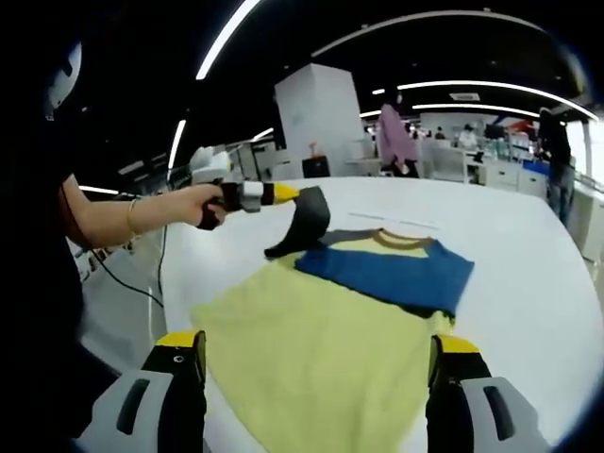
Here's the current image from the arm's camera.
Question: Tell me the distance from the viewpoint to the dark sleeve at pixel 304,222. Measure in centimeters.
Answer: 34.5 centimeters

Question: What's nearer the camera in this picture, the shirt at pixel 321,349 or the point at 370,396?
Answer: the point at 370,396

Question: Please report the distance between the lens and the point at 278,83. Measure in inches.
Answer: 109.8 inches

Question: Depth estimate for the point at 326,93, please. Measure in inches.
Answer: 99.2 inches

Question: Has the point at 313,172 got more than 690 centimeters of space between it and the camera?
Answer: no

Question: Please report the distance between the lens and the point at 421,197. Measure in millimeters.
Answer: 639 millimeters

